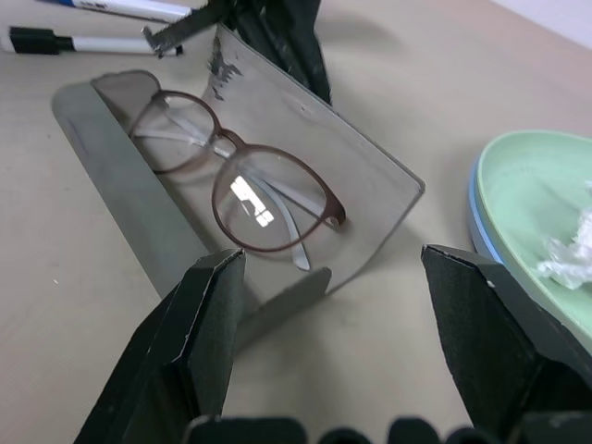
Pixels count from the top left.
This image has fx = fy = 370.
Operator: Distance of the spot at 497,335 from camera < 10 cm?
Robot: yep
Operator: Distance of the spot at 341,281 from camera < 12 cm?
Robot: nope
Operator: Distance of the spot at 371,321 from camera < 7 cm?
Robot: nope
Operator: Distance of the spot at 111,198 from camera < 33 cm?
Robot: yep
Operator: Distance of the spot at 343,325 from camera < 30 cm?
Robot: yep
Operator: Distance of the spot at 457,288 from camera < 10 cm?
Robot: yep
